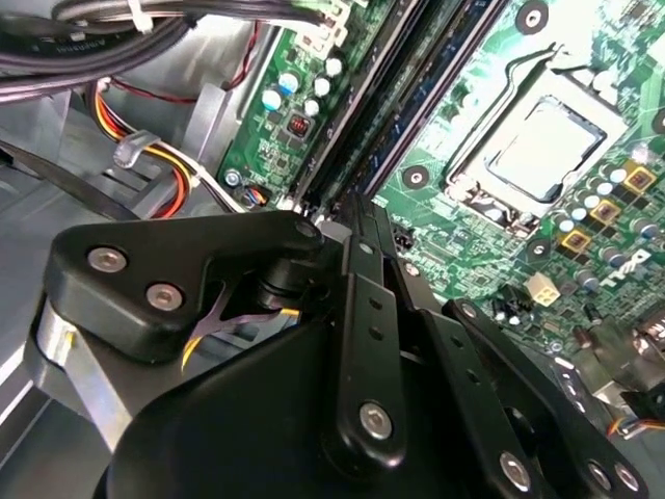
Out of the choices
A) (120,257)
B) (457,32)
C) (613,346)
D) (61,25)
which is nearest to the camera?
(120,257)

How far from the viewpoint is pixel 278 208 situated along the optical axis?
0.652 ft

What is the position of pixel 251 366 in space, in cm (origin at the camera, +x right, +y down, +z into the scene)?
(-1.4, 2.1, 7.3)

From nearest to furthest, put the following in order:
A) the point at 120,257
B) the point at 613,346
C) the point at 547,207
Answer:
the point at 120,257
the point at 547,207
the point at 613,346

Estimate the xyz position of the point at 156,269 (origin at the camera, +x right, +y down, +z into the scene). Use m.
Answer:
(-0.033, 0.005, 0.078)

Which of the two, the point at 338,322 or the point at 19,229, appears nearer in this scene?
the point at 338,322

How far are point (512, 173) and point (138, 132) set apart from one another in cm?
15.9

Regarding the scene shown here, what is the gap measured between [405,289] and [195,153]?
12.6 centimetres

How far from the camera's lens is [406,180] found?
0.628 ft

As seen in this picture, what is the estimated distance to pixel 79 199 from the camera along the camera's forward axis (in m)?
0.130

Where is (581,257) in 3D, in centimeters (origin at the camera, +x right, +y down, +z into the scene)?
(12.8, 0.6, 20.8)

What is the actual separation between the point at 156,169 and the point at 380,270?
5.40 inches

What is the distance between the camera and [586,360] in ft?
0.770

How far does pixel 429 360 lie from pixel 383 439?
34 millimetres

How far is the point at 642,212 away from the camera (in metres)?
0.193

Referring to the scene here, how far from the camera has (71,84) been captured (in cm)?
11.8

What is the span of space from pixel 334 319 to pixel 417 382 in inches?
0.88

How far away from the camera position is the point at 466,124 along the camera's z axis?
17.6cm

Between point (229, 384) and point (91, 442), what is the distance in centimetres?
15.4

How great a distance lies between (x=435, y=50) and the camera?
15.7 cm

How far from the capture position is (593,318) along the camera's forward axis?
22.1 centimetres

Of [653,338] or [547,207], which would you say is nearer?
[547,207]

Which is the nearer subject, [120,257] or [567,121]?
[120,257]
